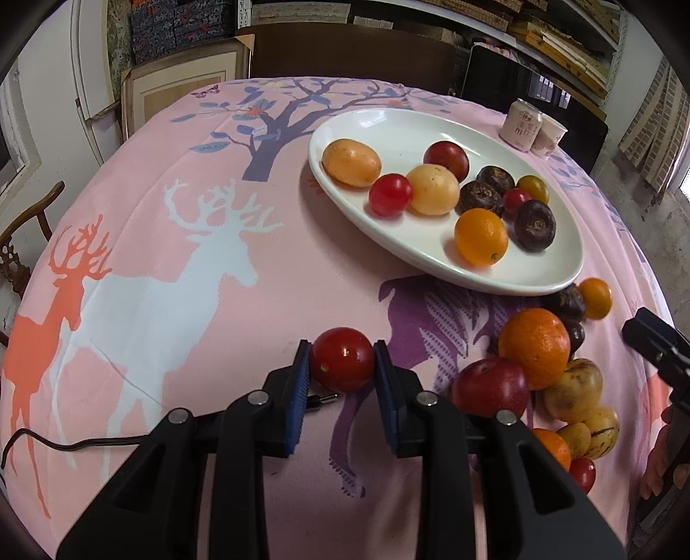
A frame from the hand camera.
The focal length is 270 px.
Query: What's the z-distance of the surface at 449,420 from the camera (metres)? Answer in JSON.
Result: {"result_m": 0.066}
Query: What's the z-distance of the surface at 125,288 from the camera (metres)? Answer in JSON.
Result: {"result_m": 0.127}
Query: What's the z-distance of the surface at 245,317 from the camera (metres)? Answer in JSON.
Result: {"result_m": 0.134}
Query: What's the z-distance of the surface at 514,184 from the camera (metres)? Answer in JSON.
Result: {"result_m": 0.205}
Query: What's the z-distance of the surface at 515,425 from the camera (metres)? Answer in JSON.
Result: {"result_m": 0.057}
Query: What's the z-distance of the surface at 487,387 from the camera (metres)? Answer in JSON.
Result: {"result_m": 0.094}
